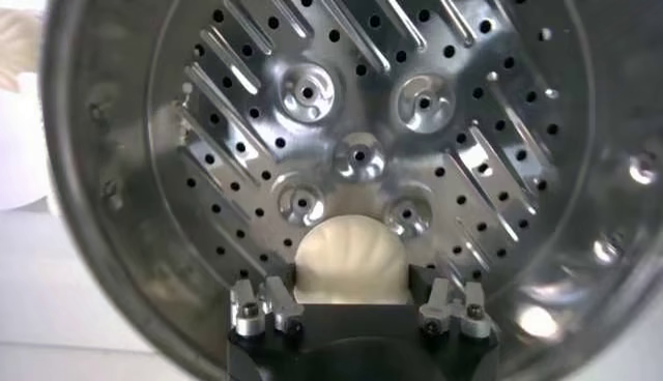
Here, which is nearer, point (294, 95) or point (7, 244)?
point (294, 95)

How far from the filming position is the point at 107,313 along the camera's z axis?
452 millimetres

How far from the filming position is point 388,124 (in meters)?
0.20

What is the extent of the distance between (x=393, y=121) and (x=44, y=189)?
1.395 feet

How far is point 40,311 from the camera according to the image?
459 mm

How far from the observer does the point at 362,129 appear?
20.7 cm

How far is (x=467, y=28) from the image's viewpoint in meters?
0.19

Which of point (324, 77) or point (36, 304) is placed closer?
point (324, 77)

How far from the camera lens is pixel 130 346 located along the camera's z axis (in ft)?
1.53

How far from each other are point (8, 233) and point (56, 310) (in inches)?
4.63

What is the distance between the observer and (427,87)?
0.20 m

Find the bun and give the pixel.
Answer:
(350, 261)

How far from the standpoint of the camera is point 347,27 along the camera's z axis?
0.619 ft

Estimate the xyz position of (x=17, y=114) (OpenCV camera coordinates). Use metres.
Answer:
(-0.343, -0.084, 0.363)

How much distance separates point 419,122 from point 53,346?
582 millimetres

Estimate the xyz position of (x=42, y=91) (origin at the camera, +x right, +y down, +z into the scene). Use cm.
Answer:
(-12.9, -4.4, 14.8)

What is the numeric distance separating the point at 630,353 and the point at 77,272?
0.69m
